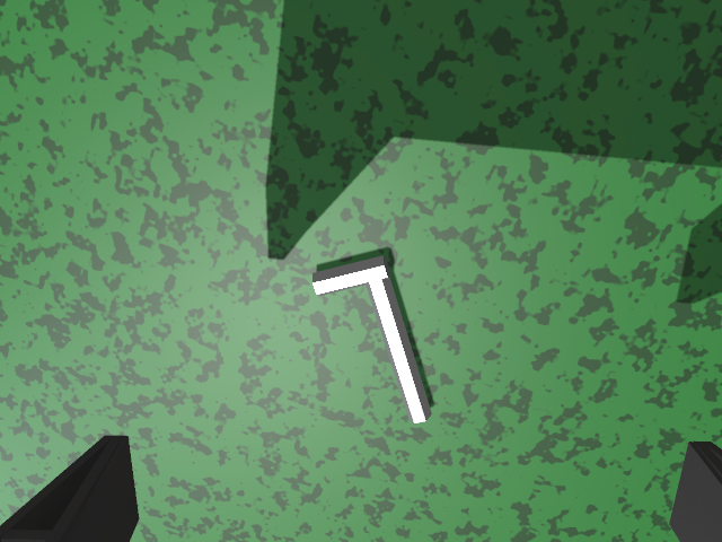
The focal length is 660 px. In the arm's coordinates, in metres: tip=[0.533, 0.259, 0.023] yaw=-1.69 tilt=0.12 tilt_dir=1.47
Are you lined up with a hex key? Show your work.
Hex key: at (387, 323)
Where the gripper would land: (417, 335)
Offset right in the picture ≈ -0.008 m
Offset up in the picture ≈ 0.005 m
Picture right, in the arm's axes = (cos(yaw), sin(yaw)) = (cos(-1.69), sin(-1.69)) = (-0.119, -0.993)
Picture up, in the arm's axes = (-sin(yaw), cos(yaw)) = (0.993, -0.119)
Move = offset right · picture right + offset up · picture up = -0.008 · (-0.119, -0.993) + 0.005 · (0.993, -0.119) = (0.006, 0.007) m
Target = tip + move = (0.533, 0.259) + (0.006, 0.007) = (0.539, 0.266) m
Distance to move = √(0.006² + 0.007²) = 0.009 m
Lined up (within 0.02 m)? 0.009 < 0.02, so yes
